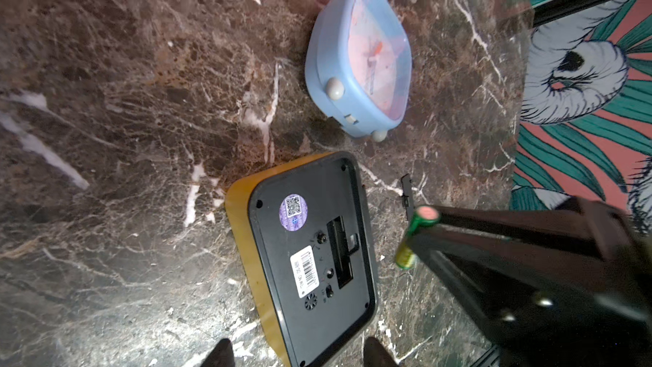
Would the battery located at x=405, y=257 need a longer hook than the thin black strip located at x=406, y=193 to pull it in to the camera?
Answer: no
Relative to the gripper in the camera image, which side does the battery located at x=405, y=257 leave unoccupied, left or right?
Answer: left
